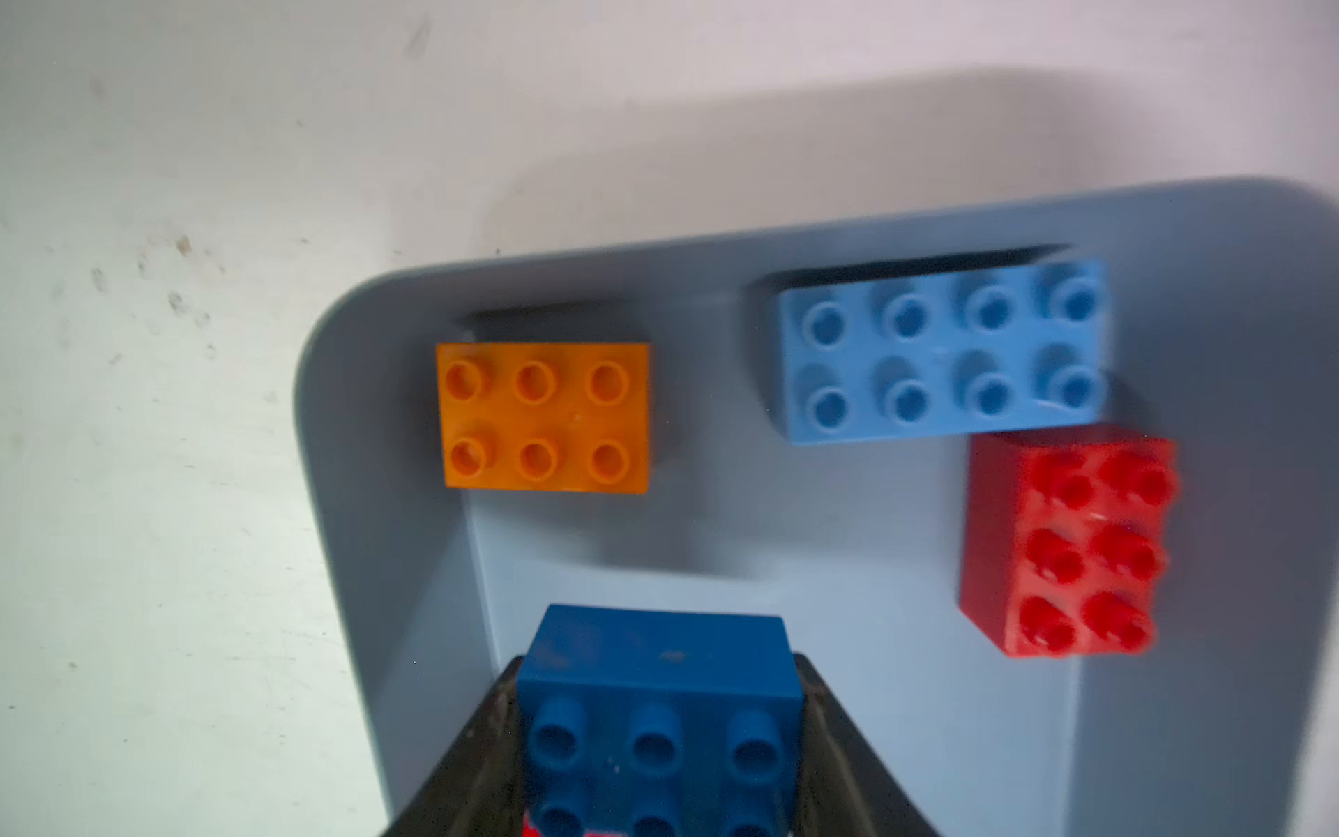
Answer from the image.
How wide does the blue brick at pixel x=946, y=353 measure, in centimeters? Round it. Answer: Around 3cm
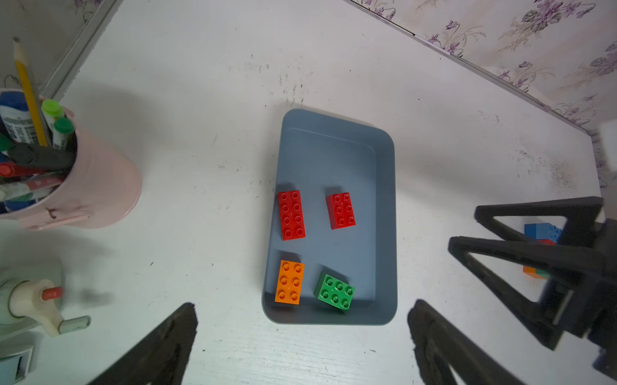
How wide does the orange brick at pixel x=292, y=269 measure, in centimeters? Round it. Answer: Around 3cm
